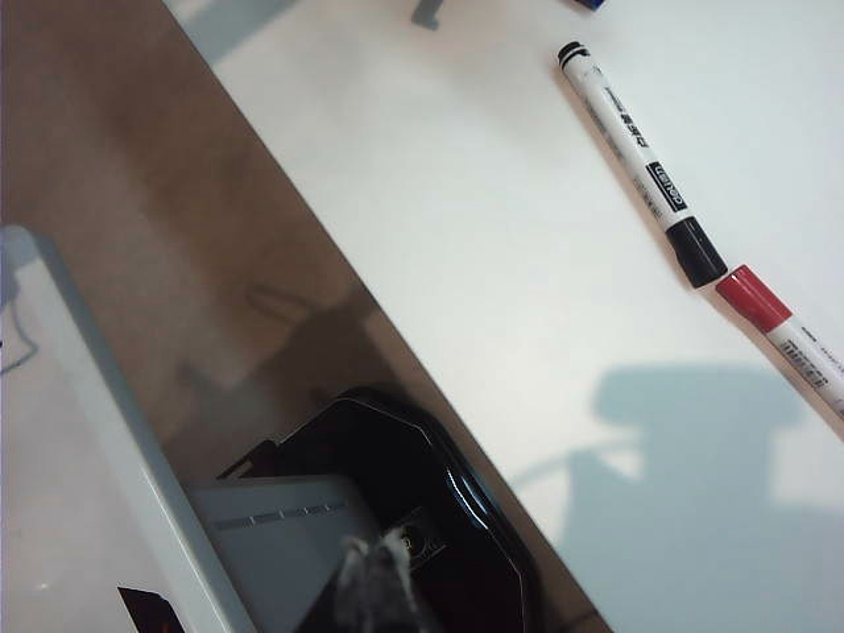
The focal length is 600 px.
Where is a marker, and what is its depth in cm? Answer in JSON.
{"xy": [699, 257], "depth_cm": 28.4}
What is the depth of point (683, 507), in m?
0.282
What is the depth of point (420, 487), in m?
0.991
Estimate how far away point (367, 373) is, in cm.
121.0
